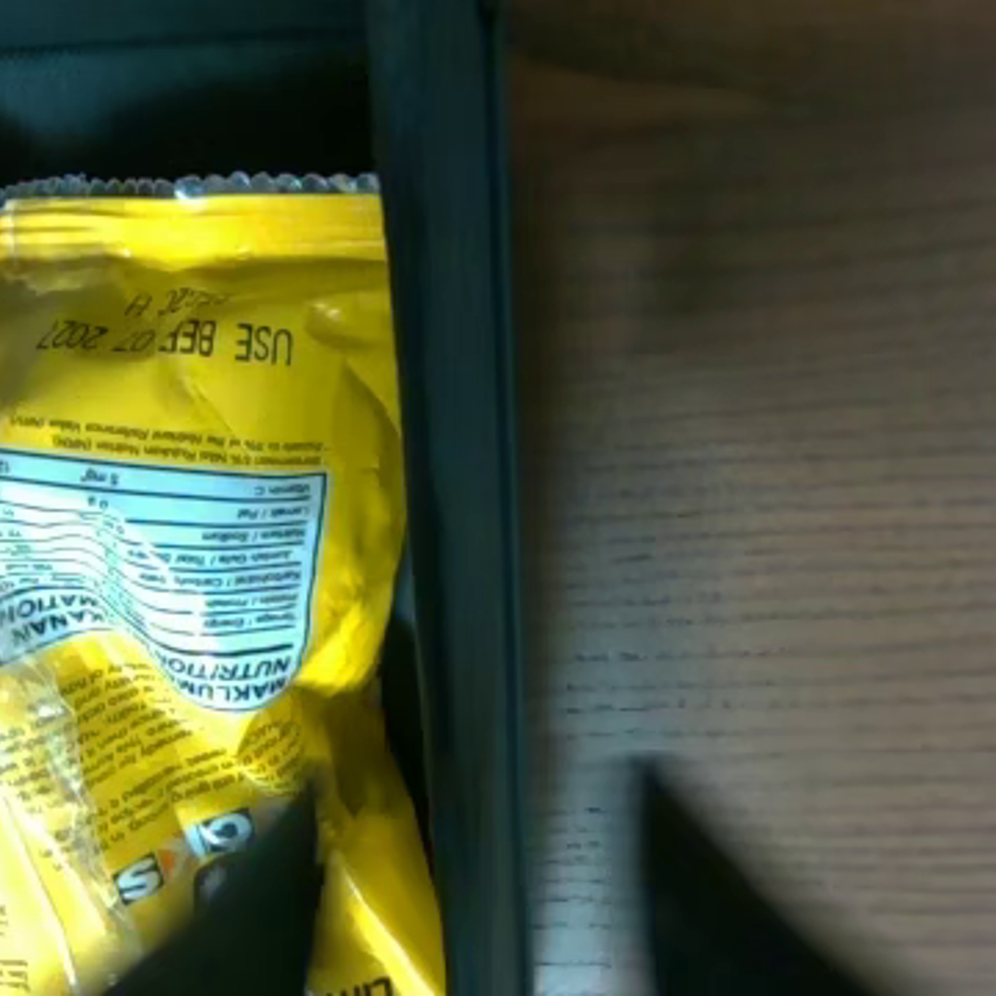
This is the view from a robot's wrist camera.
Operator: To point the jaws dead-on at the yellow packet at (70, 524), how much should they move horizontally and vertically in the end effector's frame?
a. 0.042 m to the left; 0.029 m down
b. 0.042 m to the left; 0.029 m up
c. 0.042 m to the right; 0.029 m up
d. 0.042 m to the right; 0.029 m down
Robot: b
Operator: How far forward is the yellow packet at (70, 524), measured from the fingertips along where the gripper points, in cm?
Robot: 1.3 cm
